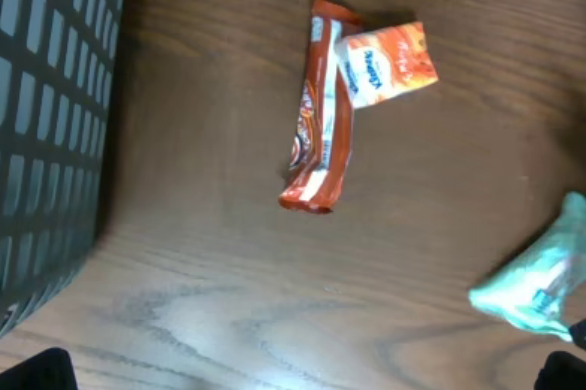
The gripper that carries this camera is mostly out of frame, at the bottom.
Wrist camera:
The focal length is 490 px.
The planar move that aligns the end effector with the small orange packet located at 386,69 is 63 mm right and 4 mm up.
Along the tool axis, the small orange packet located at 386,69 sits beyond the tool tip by 302 mm.
